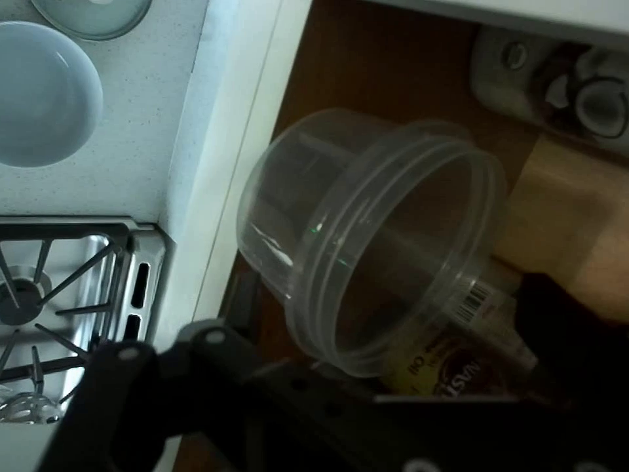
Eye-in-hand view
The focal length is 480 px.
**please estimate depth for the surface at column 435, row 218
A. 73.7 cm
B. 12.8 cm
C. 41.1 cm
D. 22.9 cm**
D

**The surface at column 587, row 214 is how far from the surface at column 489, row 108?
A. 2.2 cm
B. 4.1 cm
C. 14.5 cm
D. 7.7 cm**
C

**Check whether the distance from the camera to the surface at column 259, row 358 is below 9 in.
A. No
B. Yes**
B

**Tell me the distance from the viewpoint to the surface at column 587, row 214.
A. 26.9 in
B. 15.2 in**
B

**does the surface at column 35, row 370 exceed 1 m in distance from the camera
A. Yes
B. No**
B

